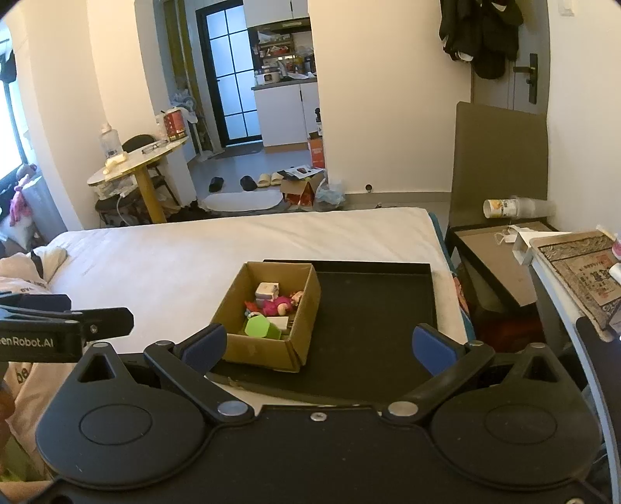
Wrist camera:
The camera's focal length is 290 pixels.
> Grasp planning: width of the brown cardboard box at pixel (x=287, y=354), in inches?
7.0 in
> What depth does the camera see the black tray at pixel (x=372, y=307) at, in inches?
23.3 in
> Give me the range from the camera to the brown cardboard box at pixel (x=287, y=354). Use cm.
43.5 cm
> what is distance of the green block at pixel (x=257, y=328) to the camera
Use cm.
49.0 cm
